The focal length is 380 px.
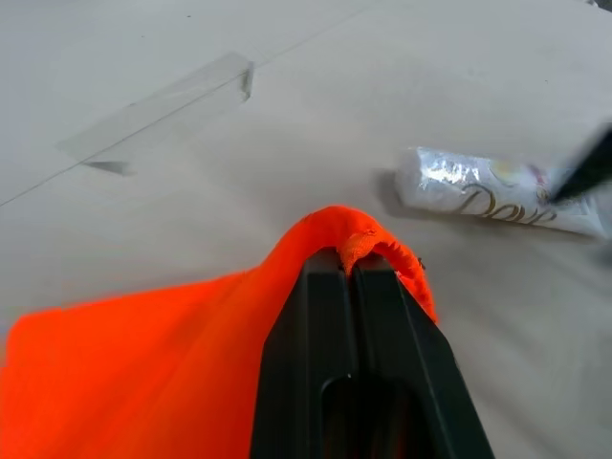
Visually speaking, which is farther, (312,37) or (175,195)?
(312,37)

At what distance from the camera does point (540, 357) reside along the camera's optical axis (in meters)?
0.197

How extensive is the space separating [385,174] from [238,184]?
10.0 centimetres

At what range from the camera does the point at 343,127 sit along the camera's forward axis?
28.4 centimetres

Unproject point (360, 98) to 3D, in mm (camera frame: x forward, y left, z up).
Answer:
(309, -44, 111)

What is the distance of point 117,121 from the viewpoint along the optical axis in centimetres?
25.6

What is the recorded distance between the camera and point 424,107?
1.029 feet

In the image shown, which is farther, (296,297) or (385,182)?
(385,182)

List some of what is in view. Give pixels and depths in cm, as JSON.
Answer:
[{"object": "white tube", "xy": [496, 194], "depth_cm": 23.3}]

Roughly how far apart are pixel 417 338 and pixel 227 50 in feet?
1.075

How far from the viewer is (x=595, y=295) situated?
0.738ft

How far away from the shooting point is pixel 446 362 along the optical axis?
2.40 inches

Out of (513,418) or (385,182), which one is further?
(385,182)

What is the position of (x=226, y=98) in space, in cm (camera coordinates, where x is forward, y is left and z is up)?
(28.7, 6.1, 10.3)

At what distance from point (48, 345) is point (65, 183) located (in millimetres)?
102

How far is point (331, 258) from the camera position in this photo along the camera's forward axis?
0.271 ft

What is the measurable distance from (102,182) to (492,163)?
241 mm

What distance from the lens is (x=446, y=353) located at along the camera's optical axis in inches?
2.46
